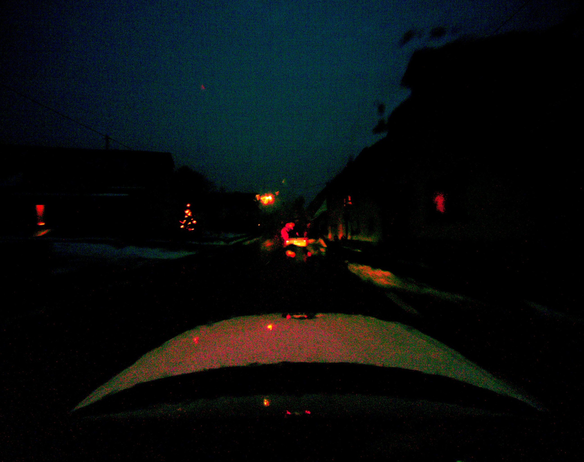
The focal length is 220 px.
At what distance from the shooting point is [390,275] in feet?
20.5

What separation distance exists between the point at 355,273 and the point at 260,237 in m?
27.8

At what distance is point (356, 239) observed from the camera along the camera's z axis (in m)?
18.7

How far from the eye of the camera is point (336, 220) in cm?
2531

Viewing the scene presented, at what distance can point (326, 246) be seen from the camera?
18431 millimetres

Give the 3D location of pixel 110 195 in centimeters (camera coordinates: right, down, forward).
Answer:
(-1577, -283, 1853)

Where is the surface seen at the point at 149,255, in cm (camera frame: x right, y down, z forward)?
(-829, 143, 1234)

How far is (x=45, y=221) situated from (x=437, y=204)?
30.3 meters

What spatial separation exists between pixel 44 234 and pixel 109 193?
5.74 metres

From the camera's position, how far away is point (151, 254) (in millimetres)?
12551

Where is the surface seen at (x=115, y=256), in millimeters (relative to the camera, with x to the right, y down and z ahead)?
(-9280, 1338, 11224)

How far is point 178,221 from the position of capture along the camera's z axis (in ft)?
97.4

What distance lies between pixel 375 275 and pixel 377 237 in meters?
8.73

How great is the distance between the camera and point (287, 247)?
15672 mm

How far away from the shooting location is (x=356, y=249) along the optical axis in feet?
47.6

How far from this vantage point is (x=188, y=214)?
25.4m
